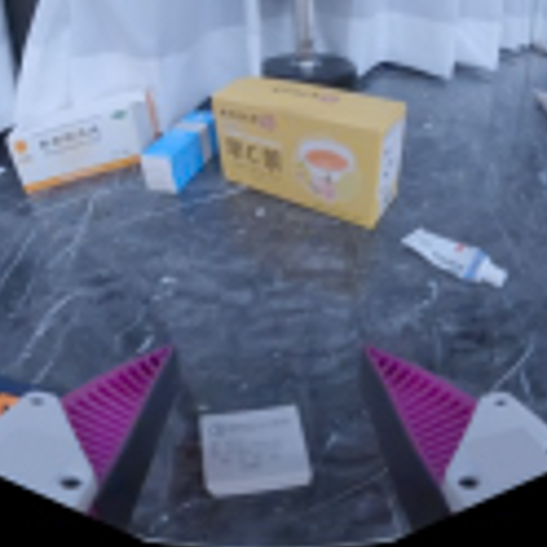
Input: Need depth of the counter at column 306, row 310 from the camera. Report lengths in m.
Output: 0.278m
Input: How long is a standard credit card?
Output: A standard credit card is about 8.6 centimetres long.
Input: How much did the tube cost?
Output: Can't tell from the photo
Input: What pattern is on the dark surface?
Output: White marble-like veins
Input: is point column 359, row 315 closer than 0.2m to the camera
Output: no
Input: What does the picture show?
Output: A gripper with two magenta-ribbed fingers is over a dark marbled surface holding several boxes and a small tube, with white curtains behind.
Input: how far away is the yellow box at column 310, row 147 from the camera in this shot
Report lengths in m.
Output: 0.314m
